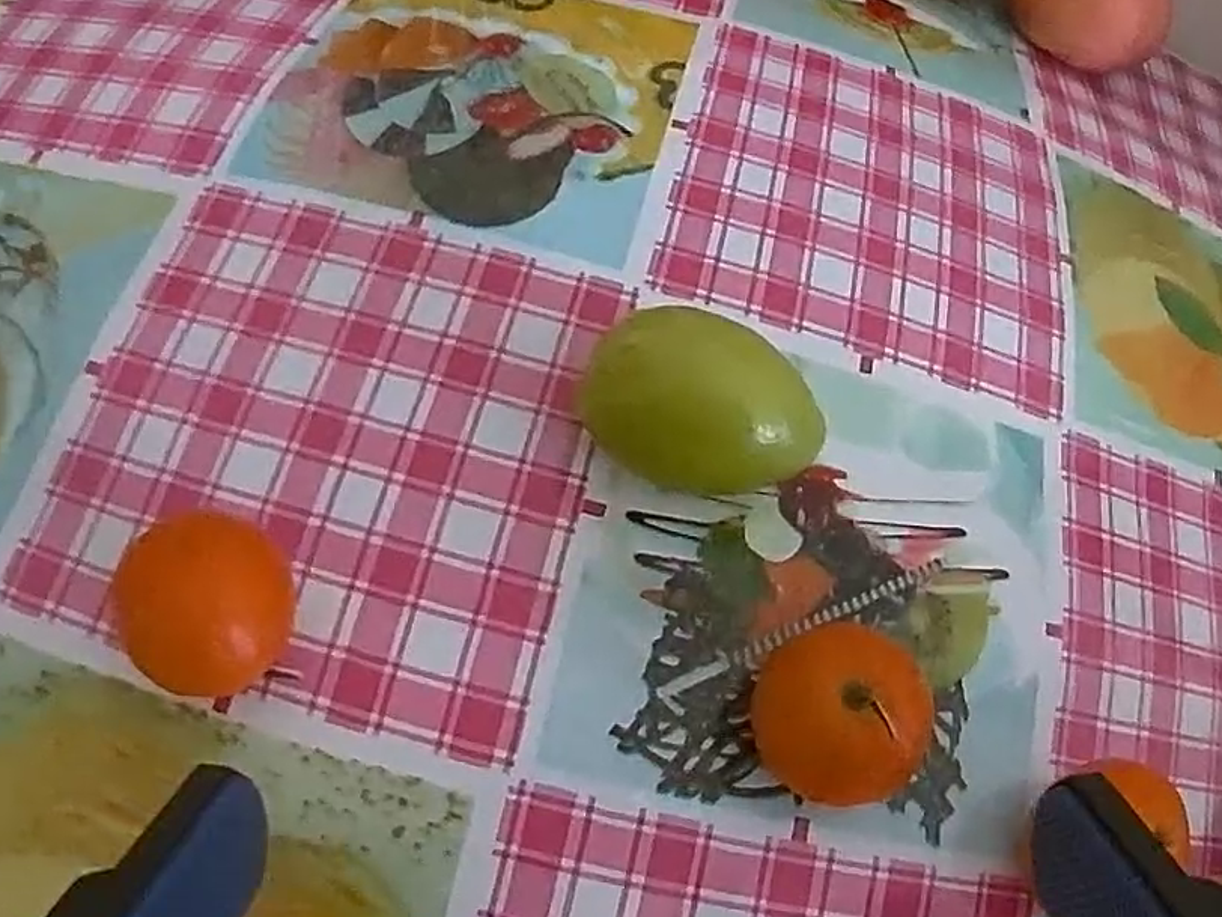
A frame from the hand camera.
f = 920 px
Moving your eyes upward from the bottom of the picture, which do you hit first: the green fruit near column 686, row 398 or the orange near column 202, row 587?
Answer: the orange
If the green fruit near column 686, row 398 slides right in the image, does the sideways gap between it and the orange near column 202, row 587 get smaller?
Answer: no
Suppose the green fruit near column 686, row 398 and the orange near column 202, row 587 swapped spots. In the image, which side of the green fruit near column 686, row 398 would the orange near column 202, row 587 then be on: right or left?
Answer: right
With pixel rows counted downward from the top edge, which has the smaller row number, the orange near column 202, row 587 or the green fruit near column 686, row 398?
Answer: the green fruit
